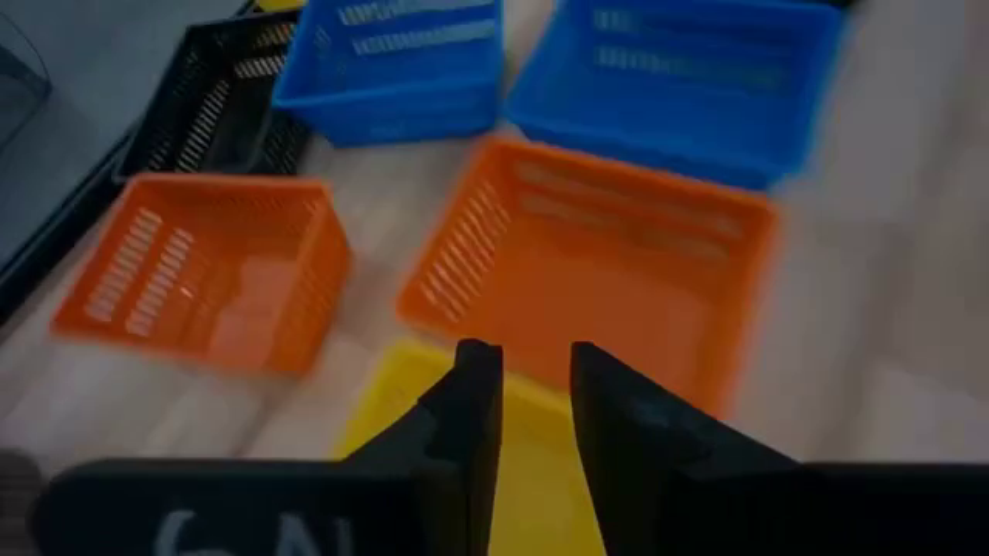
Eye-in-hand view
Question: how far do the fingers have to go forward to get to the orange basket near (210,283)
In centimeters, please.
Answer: 22.6 centimeters.

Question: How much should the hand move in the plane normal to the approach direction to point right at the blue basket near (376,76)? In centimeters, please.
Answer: Left 11.1 centimeters; up 7.5 centimeters.

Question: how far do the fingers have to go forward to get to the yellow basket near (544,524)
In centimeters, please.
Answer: 8.6 centimeters.

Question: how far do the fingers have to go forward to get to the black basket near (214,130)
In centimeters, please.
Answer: 33.8 centimeters.

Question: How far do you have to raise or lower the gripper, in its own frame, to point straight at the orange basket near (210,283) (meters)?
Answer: Down 0.063 meters.

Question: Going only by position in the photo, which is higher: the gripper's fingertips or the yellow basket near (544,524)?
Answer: The gripper's fingertips.

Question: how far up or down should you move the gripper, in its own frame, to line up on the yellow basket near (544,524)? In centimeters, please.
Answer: Down 13.2 centimeters.

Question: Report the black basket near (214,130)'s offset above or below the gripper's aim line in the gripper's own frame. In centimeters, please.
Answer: Up 3.3 centimeters.

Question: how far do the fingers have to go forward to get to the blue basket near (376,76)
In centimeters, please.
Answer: 34.0 centimeters.

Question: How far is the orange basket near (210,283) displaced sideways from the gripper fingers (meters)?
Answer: Left 0.210 meters.

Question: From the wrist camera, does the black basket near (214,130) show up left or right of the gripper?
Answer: Left.

